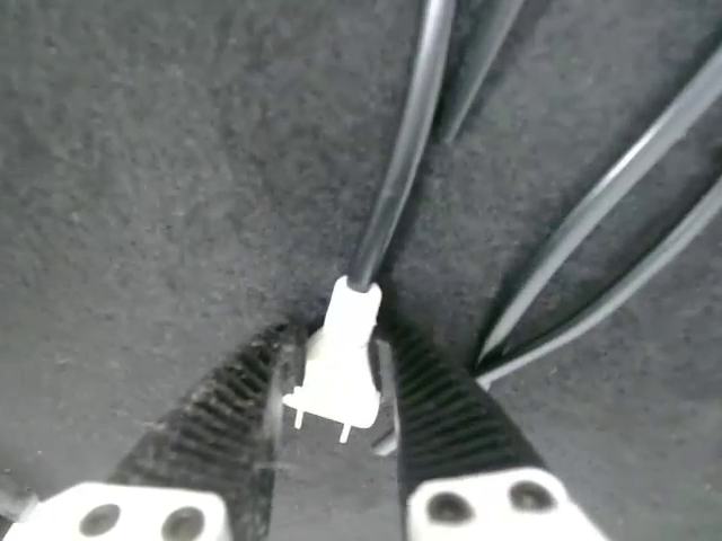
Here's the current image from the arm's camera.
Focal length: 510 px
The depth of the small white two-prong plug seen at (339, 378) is 11.6 centimeters.
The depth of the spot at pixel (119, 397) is 15.1 centimeters.
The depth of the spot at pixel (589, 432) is 13.0 centimeters.
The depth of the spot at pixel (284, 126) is 8.9 centimeters.
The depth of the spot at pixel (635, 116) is 7.9 centimeters.
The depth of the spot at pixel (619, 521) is 15.4 centimeters.
